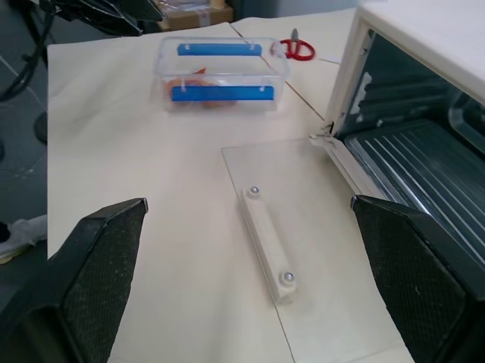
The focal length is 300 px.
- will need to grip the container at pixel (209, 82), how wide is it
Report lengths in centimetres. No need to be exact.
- 12 cm.
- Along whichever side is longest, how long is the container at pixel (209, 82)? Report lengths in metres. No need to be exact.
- 0.20 m.
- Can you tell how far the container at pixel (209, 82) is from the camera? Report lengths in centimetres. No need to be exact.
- 41 cm.
